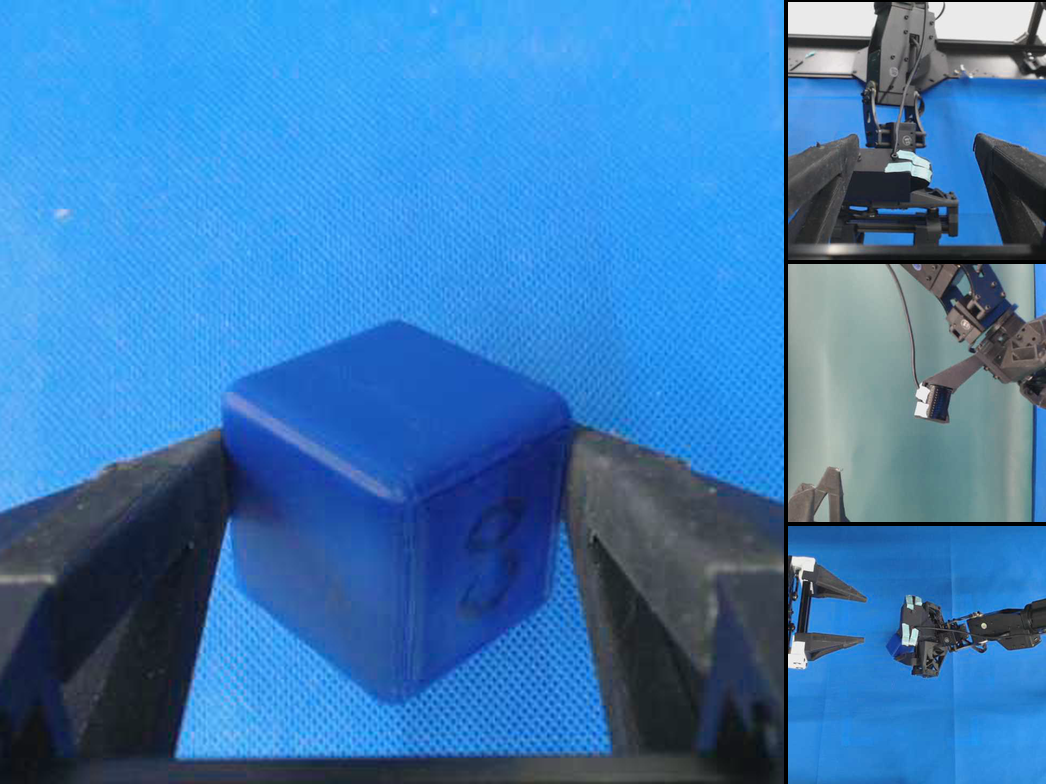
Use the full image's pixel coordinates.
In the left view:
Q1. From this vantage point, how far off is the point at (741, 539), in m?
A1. Approximately 0.100 m

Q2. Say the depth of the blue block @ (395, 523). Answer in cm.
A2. Approximately 12.7 cm

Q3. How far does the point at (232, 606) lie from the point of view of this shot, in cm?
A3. Approximately 19.8 cm

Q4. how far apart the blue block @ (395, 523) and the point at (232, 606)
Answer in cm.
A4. Approximately 8.1 cm

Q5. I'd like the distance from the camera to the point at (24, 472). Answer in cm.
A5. Approximately 21.0 cm

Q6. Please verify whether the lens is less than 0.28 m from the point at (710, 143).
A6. Yep

